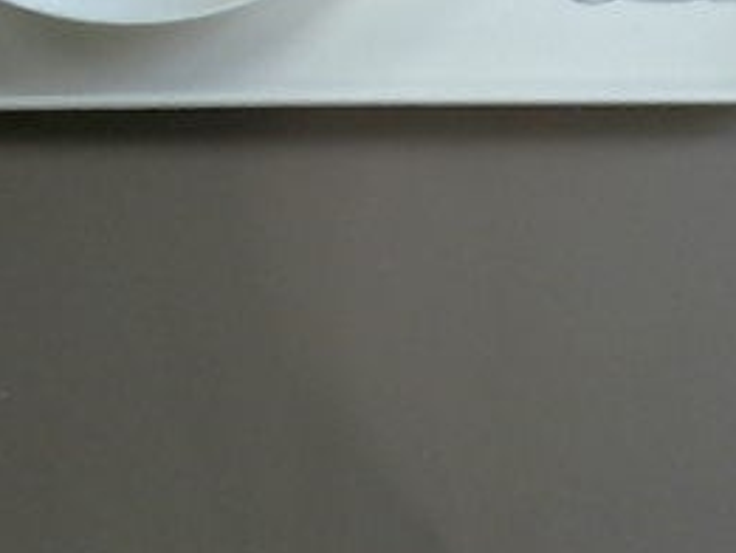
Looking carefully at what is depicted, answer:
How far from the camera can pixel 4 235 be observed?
1.323 ft

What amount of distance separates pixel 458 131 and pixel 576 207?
0.043 m

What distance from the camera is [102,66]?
1.334 ft

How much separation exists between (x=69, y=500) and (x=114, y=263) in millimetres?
71

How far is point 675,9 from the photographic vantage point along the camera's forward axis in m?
0.407

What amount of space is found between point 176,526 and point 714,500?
0.518ft

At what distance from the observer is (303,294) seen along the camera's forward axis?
15.71 inches

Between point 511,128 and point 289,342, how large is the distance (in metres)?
0.096

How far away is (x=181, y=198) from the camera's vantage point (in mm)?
404

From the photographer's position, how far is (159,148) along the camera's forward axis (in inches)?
16.00

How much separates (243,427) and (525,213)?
0.352ft

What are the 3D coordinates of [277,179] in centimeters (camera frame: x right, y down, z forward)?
(-2.8, -3.0, 40.4)

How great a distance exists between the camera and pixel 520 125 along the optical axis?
405 mm

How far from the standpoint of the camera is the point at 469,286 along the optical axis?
0.398 metres

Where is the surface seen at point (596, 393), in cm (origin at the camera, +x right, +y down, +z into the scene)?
(6.8, 3.5, 39.3)

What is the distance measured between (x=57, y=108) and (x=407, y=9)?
113mm

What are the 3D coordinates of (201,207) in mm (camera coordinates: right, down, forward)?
(-52, -22, 403)

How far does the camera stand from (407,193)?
0.403 metres
